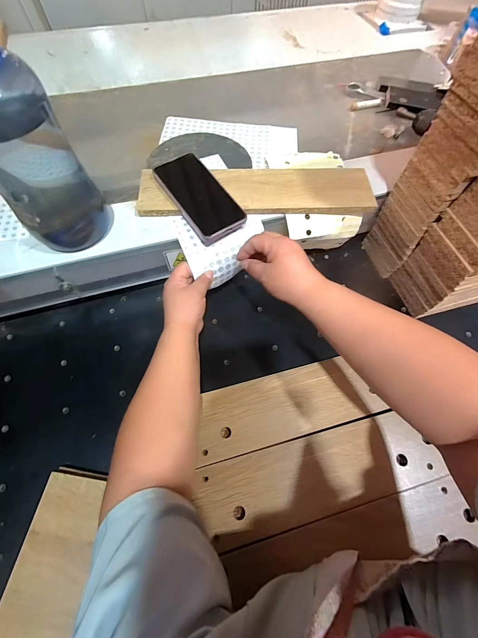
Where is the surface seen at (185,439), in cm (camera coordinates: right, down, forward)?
(-5.7, 12.9, 28.6)

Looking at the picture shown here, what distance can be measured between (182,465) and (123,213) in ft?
1.206

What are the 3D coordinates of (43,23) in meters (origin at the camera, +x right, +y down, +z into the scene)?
(-0.863, -1.305, 1.189)

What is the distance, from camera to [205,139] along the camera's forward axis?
503 mm

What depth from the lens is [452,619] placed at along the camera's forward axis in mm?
195

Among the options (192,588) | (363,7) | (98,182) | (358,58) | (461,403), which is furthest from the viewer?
(363,7)

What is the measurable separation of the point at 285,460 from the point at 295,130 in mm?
585

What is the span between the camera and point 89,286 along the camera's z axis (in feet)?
1.408

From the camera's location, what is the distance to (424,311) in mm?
453

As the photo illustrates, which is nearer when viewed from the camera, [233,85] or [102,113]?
[102,113]

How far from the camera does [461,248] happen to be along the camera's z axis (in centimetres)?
36.8

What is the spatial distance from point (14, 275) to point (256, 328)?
364 mm

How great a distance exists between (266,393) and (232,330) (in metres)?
0.125

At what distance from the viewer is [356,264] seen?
52.4 centimetres

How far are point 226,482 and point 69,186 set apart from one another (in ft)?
1.383

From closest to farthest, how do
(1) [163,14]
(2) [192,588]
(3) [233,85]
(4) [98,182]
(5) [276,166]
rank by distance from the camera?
(2) [192,588]
(4) [98,182]
(5) [276,166]
(3) [233,85]
(1) [163,14]

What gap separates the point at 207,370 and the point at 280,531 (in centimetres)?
22.3

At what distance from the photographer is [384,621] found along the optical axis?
215 mm

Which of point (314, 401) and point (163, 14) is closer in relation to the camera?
point (314, 401)

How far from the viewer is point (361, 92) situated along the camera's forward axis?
0.568m

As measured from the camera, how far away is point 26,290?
0.394m

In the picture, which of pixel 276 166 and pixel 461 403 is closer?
pixel 461 403

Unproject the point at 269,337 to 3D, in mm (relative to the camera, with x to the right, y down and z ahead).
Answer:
(52, 31, 458)
